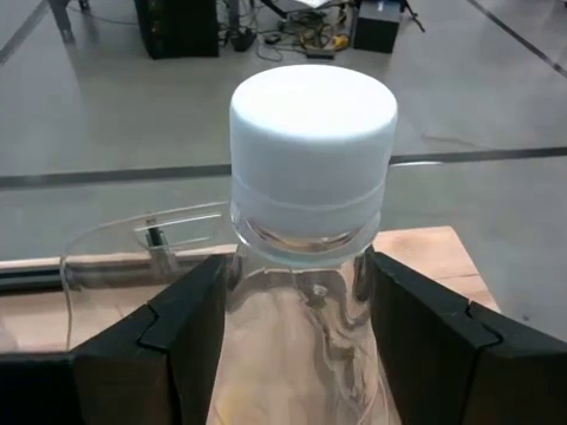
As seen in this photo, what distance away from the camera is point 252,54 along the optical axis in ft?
8.517

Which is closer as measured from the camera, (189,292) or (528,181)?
(189,292)

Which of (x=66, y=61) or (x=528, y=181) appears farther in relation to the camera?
(x=66, y=61)

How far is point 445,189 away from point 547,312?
63.9 centimetres

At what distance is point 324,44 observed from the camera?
8.982 ft

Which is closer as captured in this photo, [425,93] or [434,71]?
[425,93]

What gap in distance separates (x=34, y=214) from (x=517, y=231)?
78.64 inches

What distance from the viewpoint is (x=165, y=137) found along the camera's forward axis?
191.6 cm

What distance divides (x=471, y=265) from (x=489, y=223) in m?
1.410

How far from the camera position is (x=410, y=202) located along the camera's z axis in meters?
1.711

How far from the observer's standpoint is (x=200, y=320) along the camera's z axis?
74 mm

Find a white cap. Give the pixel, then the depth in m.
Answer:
(313, 112), 0.078 m

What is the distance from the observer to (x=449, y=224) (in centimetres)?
163.6

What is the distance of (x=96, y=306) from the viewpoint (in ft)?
1.155

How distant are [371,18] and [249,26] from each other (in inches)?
33.81

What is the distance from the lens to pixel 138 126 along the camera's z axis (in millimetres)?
1963

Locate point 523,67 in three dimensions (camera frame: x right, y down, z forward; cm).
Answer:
(164.0, -98.9, 266.0)

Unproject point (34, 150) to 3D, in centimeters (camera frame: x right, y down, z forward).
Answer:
(-119.6, -29.8, 178.2)

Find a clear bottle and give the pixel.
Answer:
(307, 255)
